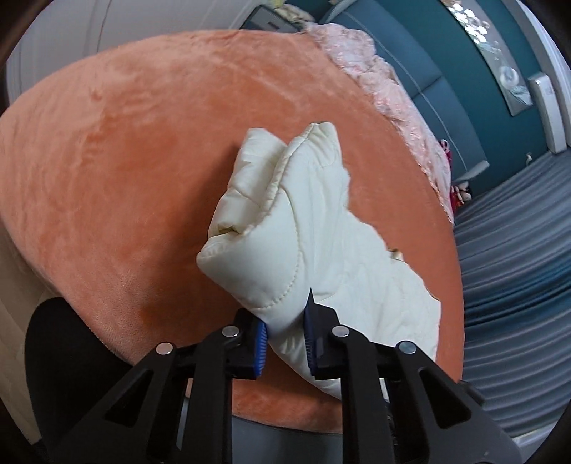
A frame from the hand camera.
The distance between the lens and the pink lacy bedspread @ 392,106 is 1092 mm.
The spot at 401,224 has a depth from the camera of 580 mm.
From where the picture was taken, the orange plush blanket @ 125,160 is about 178 mm away.
As far as I can tell, the spot at 393,356 is 64 mm from the camera.
Comparing the spot at 417,384 and the spot at 252,319, the smaller distance from the camera belongs to the spot at 417,384.
